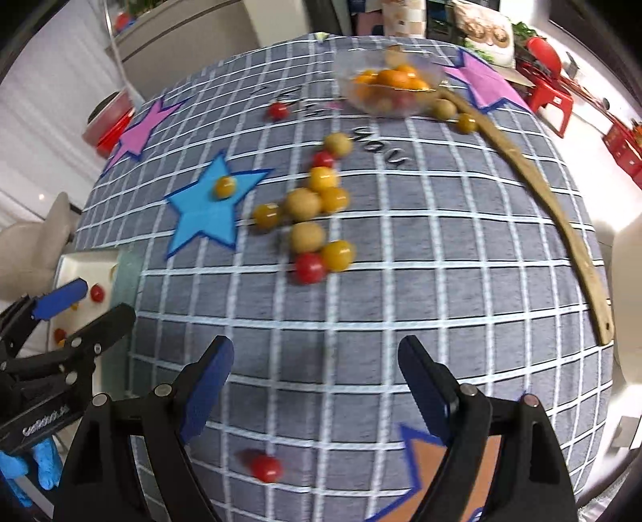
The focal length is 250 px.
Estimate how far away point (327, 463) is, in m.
0.134
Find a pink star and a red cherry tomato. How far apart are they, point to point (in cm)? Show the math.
Pink star: at (135, 138), depth ≈ 32.4 cm
Red cherry tomato: at (308, 265), depth ≈ 16.3 cm
Difference across the image ≈ 42.5 cm
Depth difference = 32.4 − 16.3 = 16.1 cm
Straight-line distance = √(difference across the image² + depth difference²) = √(42.5² + 16.1²) = 45.4 cm
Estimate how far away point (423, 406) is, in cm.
7.8
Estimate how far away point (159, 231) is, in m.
0.224
